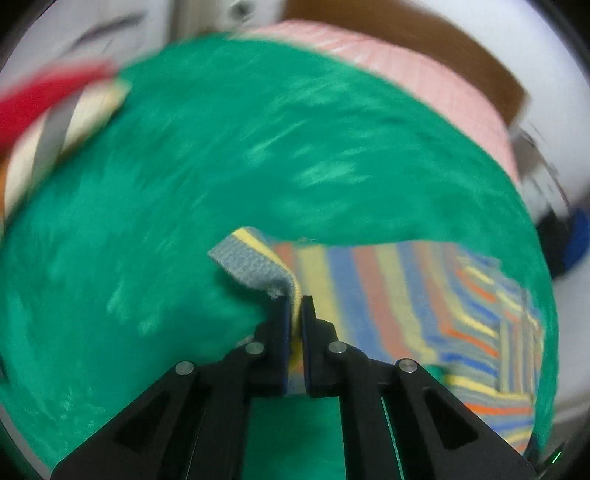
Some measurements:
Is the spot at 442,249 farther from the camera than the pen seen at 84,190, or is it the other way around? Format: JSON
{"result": null}
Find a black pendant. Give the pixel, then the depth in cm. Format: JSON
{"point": null, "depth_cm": null}
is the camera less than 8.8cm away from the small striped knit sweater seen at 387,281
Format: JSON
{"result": false}
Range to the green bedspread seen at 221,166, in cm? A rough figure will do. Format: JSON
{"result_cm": 22}
